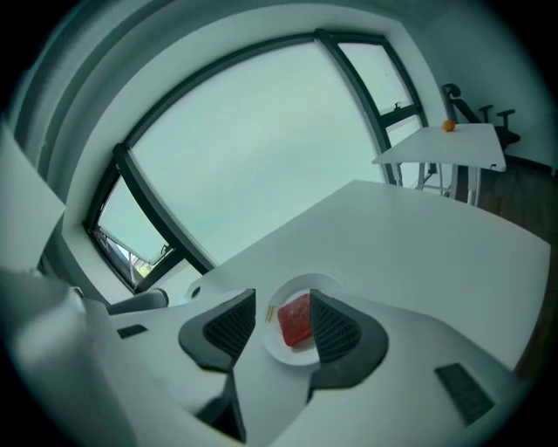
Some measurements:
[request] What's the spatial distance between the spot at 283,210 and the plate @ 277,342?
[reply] 73.1 cm
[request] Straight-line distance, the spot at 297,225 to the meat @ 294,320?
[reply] 29.9 cm
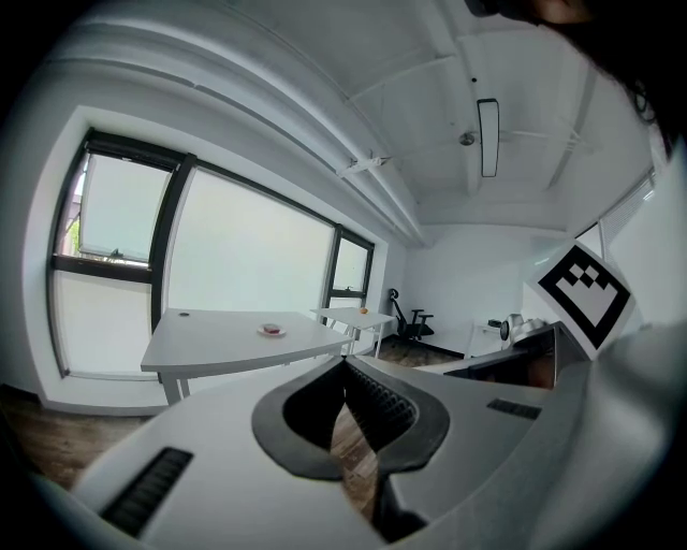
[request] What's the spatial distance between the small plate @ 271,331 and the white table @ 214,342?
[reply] 25.9 cm
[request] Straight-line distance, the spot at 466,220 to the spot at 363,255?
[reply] 208.7 cm
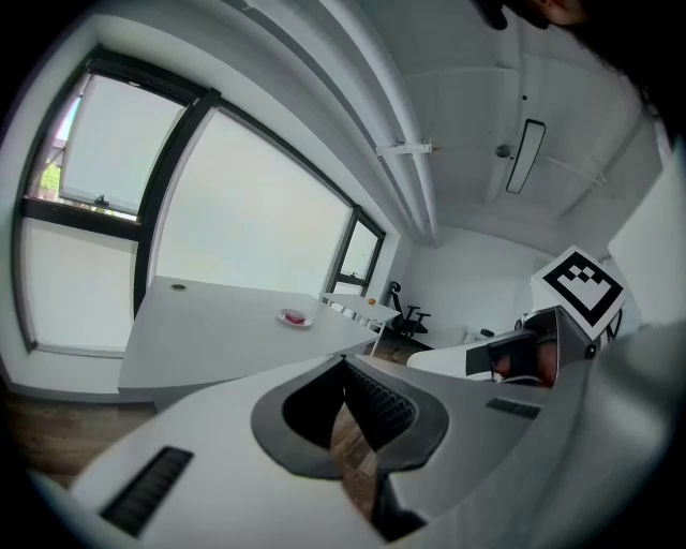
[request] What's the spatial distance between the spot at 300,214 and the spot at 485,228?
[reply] 316.1 cm
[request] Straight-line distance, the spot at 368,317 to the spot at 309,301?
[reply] 42.8 cm
